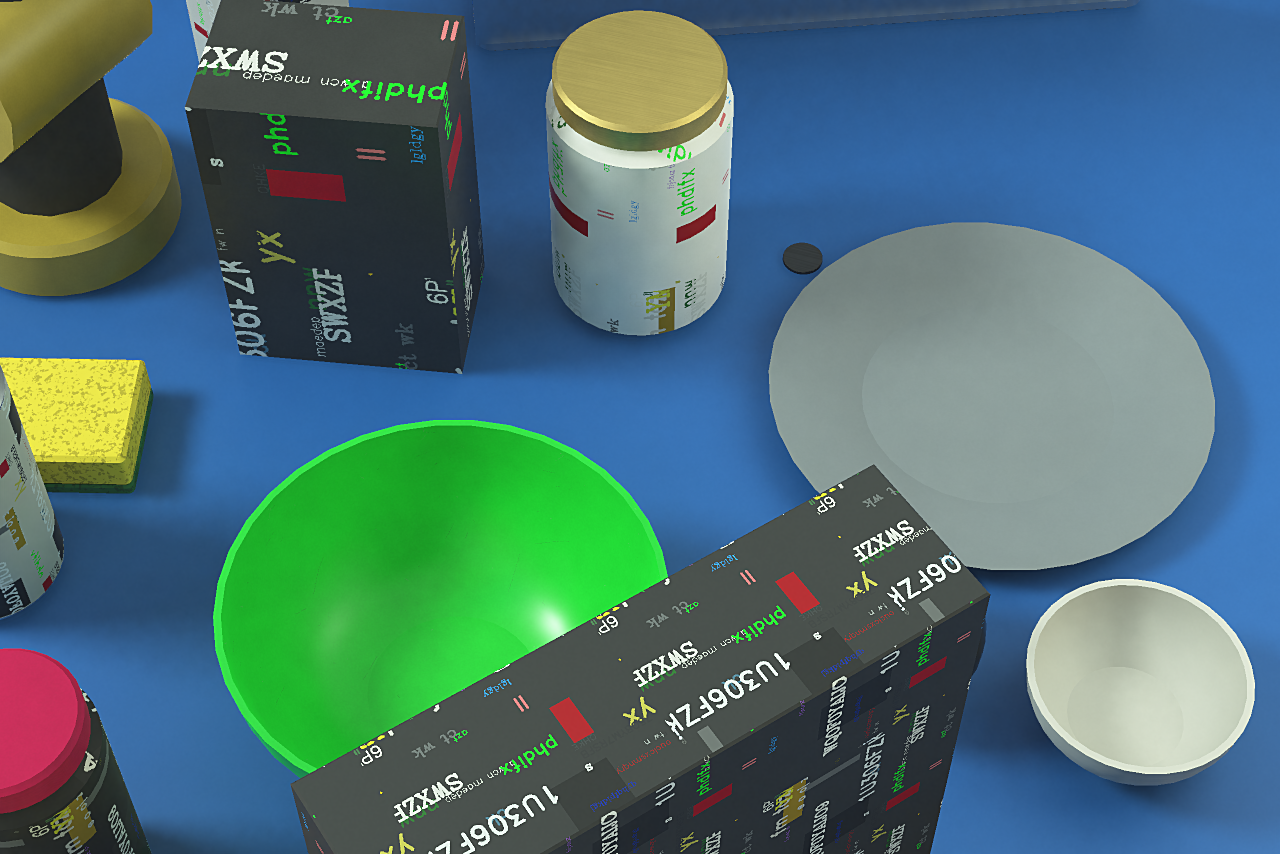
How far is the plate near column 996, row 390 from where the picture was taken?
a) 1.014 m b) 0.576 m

a) 1.014 m

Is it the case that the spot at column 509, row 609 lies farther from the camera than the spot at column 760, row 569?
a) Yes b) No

a) Yes

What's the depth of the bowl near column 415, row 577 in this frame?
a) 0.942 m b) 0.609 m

a) 0.942 m

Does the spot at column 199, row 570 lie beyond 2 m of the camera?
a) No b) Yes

a) No

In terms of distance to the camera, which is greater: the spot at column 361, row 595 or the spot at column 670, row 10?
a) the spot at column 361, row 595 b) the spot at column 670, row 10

b) the spot at column 670, row 10

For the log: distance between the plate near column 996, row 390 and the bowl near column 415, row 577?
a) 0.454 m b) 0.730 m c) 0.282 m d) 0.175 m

c) 0.282 m

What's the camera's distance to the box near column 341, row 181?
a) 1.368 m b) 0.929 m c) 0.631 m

b) 0.929 m

